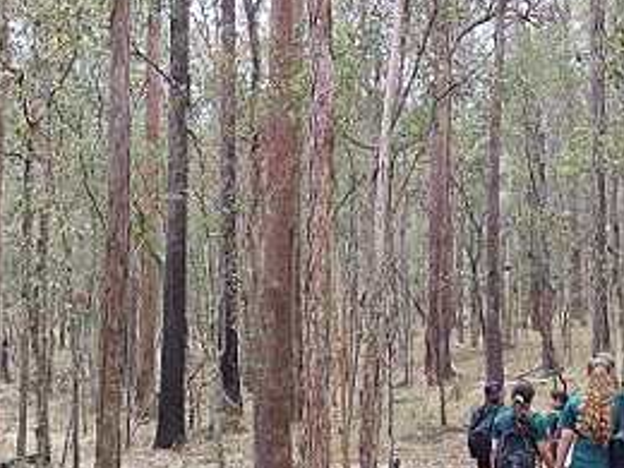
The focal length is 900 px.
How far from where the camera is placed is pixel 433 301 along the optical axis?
19842 mm

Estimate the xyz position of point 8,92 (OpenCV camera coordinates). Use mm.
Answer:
(-3227, -1506, 9596)

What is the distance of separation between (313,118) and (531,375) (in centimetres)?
1564

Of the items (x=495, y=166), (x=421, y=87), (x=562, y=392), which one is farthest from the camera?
(x=495, y=166)

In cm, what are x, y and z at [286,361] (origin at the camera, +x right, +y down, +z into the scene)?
(-31, 156, 1104)

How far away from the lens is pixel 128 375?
69.8 ft

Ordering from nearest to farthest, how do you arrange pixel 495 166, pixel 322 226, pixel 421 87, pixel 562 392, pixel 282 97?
pixel 322 226 < pixel 562 392 < pixel 282 97 < pixel 421 87 < pixel 495 166

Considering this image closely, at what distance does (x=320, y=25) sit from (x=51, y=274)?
50.3 feet

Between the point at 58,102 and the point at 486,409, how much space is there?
717 centimetres

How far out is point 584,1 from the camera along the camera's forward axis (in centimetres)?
2806

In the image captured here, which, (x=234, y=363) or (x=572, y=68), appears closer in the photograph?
(x=234, y=363)

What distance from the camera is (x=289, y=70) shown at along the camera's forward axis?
34.0 ft

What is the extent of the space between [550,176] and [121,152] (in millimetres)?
25110

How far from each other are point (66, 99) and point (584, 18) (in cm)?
1957

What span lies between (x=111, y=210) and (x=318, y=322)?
13.4 ft

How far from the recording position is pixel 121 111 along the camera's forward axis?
904 cm

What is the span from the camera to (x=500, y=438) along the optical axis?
7146 millimetres

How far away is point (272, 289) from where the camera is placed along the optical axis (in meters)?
10.9

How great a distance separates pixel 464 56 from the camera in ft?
50.6

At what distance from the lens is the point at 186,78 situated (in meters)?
14.5

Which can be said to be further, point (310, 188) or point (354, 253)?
point (354, 253)

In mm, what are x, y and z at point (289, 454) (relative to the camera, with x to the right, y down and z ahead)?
(-278, 2684, 10973)
